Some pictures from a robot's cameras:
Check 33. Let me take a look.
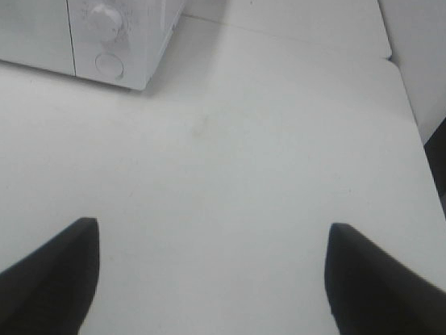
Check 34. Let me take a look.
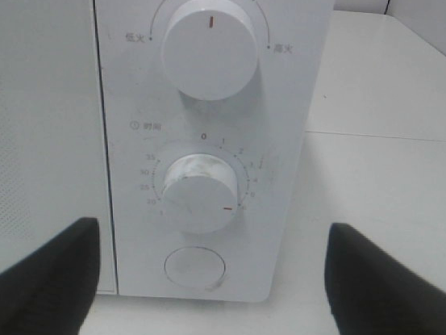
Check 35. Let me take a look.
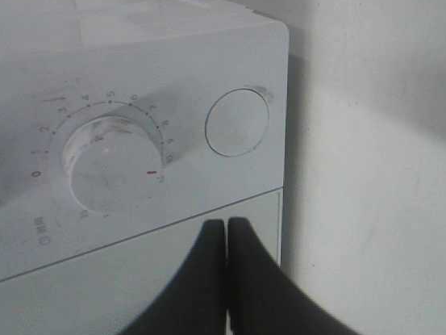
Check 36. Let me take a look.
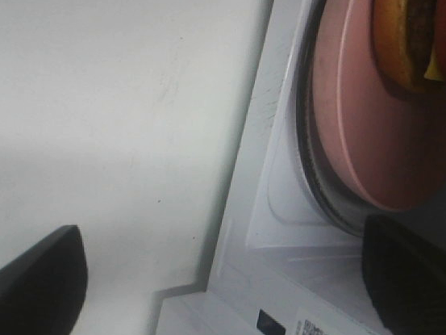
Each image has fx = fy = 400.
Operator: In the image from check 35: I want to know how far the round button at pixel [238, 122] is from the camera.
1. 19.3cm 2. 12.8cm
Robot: 1.
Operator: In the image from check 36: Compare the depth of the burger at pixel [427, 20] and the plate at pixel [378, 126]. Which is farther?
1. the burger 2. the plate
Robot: 2.
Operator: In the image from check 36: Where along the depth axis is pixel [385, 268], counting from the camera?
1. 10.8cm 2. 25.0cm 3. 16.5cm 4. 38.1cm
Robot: 1.
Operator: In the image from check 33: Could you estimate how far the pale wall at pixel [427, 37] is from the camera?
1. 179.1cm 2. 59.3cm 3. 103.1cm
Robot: 2.
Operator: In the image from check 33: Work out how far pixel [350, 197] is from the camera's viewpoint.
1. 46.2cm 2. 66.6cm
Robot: 1.
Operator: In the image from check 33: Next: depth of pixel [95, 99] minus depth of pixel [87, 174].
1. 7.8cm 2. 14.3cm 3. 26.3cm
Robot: 1.
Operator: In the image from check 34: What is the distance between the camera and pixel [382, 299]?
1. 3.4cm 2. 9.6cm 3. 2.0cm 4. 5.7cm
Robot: 2.
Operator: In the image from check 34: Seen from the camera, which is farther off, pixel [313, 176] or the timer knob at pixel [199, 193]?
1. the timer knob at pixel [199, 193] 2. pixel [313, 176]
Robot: 2.
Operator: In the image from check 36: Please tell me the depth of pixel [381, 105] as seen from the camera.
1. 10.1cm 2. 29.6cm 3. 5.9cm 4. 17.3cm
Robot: 2.
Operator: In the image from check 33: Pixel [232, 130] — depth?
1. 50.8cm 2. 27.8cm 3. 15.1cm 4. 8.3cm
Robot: 1.
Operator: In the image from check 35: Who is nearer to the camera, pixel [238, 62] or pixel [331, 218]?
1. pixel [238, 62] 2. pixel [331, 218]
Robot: 1.
